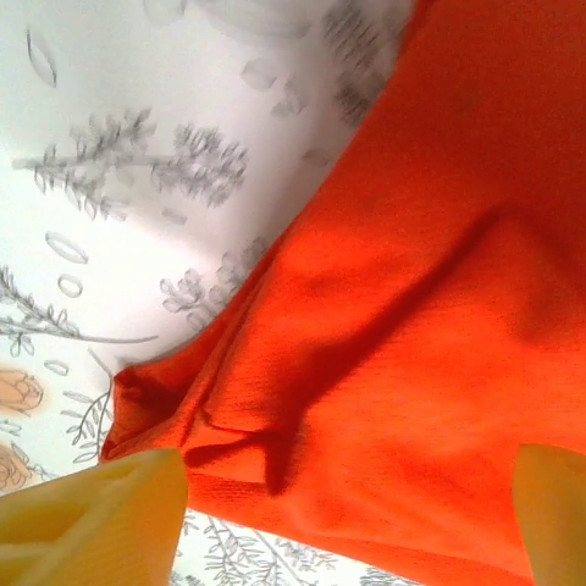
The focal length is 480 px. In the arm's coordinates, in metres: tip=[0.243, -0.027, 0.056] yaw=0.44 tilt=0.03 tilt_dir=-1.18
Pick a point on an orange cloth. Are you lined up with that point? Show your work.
Orange cloth: pixel (499, 280)
Where the gripper would land: (347, 397)
Offset right in the picture ≈ 0.034 m
Offset up in the picture ≈ 0.028 m
Picture right, in the arm's axes = (cos(yaw), sin(yaw)) = (cos(0.44), sin(0.44)) = (0.905, 0.426)
Picture up, in the arm's axes = (-sin(yaw), cos(yaw)) = (-0.426, 0.905)
Move = offset right * picture right + offset up * picture up = 0.034 * (0.905, 0.426) + 0.028 * (-0.426, 0.905) = (0.019, 0.040) m
Goal = tip + move = (0.243, -0.027) + (0.019, 0.040) = (0.262, 0.013) m
Distance to move = sqrt(0.019^2 + 0.040^2) = 0.044 m
Lined up (within 0.02 m)? 0.044 >= 0.02, so no
